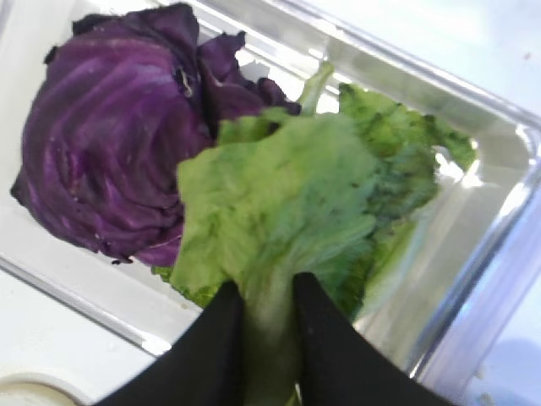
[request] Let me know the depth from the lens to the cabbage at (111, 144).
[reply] about 15.2 centimetres
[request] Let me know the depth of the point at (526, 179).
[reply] about 17.5 centimetres
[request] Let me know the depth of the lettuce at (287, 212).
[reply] about 10.3 centimetres
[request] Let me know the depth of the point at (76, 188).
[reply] about 15.7 centimetres
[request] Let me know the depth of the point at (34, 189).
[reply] about 16.2 centimetres
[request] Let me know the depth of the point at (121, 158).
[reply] about 15.3 centimetres
